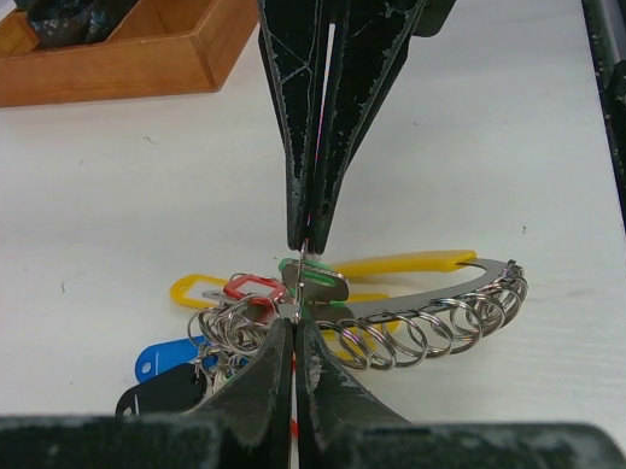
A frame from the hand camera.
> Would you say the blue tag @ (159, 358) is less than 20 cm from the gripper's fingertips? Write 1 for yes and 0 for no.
1
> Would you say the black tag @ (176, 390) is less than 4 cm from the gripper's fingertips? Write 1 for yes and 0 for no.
0
